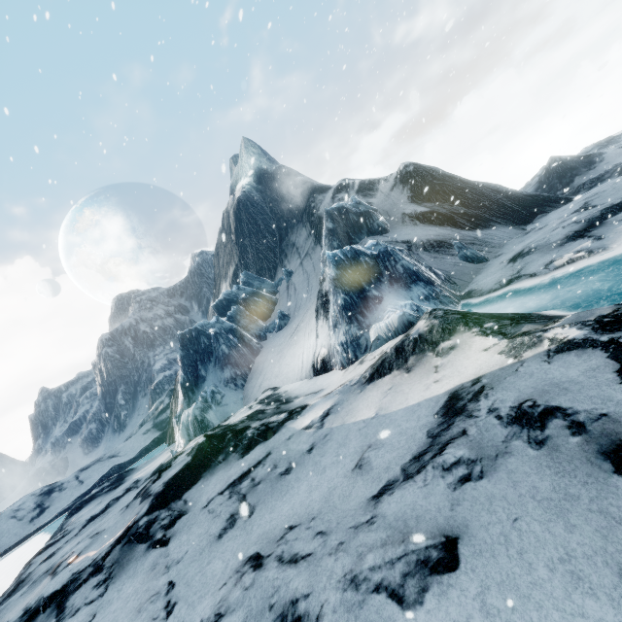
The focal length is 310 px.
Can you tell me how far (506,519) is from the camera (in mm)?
3248

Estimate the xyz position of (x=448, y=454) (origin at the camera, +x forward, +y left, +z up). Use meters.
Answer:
(4.49, -1.98, -2.07)

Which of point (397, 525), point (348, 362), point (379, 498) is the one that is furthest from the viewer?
point (348, 362)

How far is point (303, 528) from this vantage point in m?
5.32

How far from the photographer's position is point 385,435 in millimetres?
6598

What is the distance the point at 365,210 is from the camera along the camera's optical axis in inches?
1020

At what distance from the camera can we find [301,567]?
436cm

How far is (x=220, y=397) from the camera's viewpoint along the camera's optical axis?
2084 centimetres

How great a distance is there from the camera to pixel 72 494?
1230 inches

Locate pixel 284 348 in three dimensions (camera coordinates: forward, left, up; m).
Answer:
(22.42, 1.93, -2.70)

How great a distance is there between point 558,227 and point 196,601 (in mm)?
18853

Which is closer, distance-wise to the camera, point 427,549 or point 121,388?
point 427,549

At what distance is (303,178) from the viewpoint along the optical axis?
41312mm

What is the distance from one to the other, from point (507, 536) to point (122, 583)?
26.6 feet

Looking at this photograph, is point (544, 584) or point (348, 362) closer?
point (544, 584)

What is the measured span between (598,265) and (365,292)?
9.61 m

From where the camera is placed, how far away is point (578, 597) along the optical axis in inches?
95.4

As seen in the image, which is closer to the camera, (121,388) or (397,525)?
(397,525)

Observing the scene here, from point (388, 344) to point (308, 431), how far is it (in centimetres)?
489

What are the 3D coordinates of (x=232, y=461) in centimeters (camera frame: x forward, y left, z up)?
(979, 246, -473)

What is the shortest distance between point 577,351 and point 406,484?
3190 mm

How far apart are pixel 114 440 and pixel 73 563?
2194 inches

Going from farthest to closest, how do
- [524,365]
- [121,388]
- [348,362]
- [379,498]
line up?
1. [121,388]
2. [348,362]
3. [524,365]
4. [379,498]
